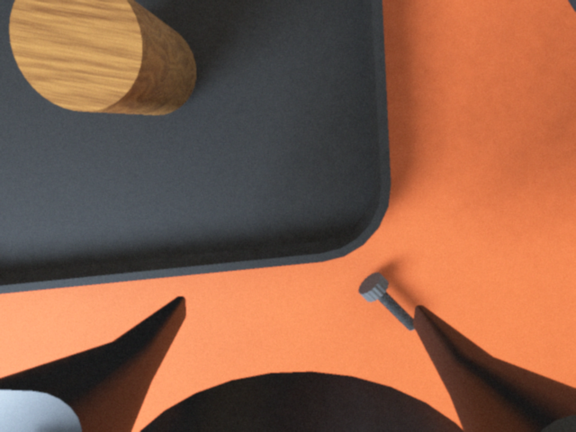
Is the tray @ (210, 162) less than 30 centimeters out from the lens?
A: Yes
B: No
A
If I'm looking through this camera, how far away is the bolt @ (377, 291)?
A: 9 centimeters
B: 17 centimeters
B
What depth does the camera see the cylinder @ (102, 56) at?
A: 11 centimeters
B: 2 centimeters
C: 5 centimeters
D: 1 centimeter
A
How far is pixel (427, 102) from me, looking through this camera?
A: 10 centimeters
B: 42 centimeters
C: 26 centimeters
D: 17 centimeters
D
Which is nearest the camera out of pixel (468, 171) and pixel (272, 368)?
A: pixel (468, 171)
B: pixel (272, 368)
A
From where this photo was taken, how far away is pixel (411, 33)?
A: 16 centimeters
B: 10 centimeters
A
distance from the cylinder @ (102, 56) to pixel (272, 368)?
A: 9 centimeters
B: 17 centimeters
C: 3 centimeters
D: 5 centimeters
B
